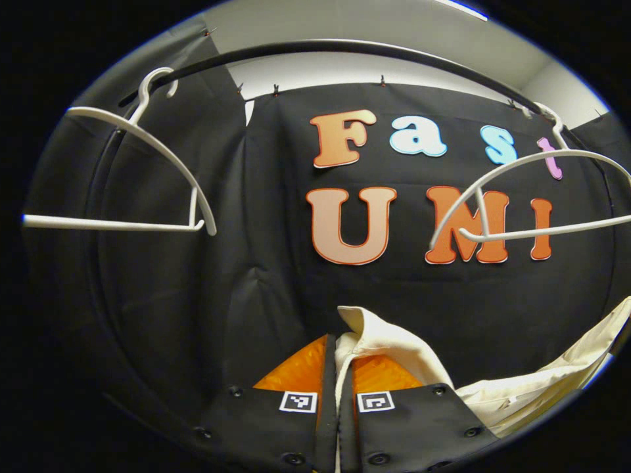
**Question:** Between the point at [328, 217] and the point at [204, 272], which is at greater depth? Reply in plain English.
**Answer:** It's the point at [328, 217].

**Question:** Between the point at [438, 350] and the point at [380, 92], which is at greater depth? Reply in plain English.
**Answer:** It's the point at [380, 92].

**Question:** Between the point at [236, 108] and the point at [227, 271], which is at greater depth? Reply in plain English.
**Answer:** It's the point at [236, 108].

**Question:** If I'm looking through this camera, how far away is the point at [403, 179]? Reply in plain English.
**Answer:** 703 millimetres from the camera.

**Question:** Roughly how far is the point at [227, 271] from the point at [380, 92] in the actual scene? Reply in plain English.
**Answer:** Looks like 1156 millimetres.

